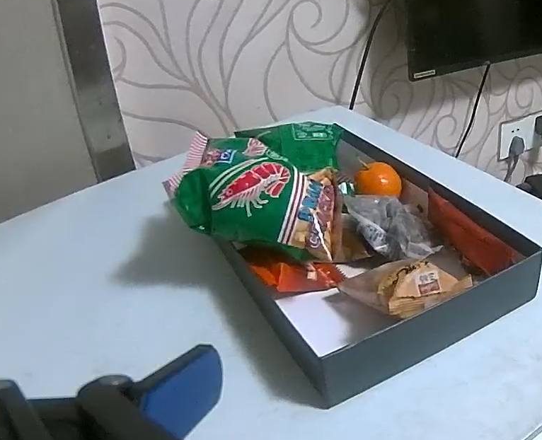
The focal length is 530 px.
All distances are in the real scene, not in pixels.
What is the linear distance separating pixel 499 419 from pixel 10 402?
0.257 meters

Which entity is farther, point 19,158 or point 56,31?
point 19,158

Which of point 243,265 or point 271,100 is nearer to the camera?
point 243,265

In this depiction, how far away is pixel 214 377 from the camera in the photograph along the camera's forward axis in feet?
0.476

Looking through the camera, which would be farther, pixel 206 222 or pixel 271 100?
pixel 271 100

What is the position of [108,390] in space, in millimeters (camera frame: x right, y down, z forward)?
(-36, 36, 106)

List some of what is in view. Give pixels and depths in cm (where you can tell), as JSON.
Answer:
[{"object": "dark grey open box", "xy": [439, 344], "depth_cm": 30.7}, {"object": "wrapped pastry", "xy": [406, 285], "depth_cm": 30.5}, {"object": "clear dark packet", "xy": [388, 226]}, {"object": "green prawn-cracker bag", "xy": [255, 197], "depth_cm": 35.0}]

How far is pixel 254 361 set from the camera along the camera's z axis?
0.333 metres

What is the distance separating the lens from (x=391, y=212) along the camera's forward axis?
0.379 meters

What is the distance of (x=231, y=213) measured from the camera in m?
0.353

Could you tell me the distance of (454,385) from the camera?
28.7 centimetres

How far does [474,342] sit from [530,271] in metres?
0.061

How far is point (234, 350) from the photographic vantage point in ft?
1.132

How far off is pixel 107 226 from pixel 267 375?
28.3 cm

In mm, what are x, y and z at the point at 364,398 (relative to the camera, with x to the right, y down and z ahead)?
(52, 104, 291)

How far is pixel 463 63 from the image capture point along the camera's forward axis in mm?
819

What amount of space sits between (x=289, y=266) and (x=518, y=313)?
0.526 feet

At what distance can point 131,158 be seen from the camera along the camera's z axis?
0.699m
